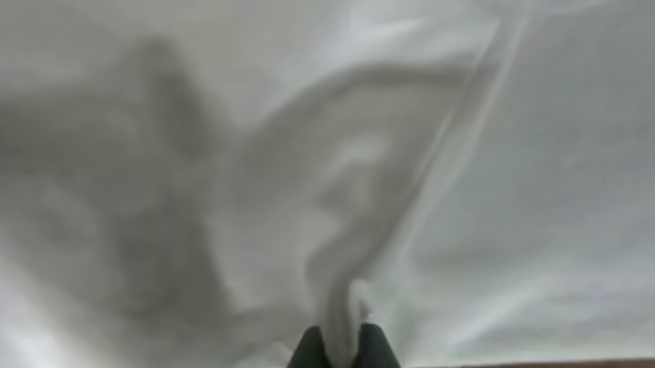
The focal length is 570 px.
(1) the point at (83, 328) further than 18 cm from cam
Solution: nope
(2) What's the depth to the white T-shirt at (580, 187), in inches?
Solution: It's about 3.7 in away.
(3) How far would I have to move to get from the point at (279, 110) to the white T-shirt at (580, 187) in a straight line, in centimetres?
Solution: Looks like 5.2 cm.
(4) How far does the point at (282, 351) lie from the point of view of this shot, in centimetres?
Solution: Estimated at 11.3 cm.
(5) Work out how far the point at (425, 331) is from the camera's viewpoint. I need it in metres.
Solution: Its depth is about 0.109 m.
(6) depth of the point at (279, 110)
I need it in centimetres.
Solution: Around 9.5 cm.
